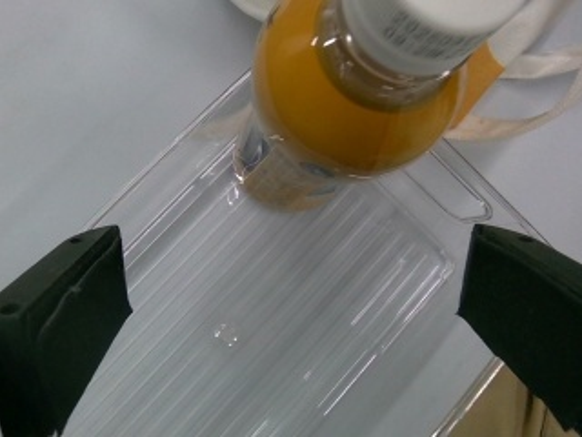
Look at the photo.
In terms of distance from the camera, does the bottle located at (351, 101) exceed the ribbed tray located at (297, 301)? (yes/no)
No
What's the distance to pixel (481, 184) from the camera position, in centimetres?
That's 25.9cm.
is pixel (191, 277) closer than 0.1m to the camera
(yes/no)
No
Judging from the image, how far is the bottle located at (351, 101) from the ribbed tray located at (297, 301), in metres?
0.155m or so.
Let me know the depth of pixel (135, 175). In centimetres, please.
Roughly 21.8cm.
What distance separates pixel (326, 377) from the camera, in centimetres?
22.8cm from the camera.
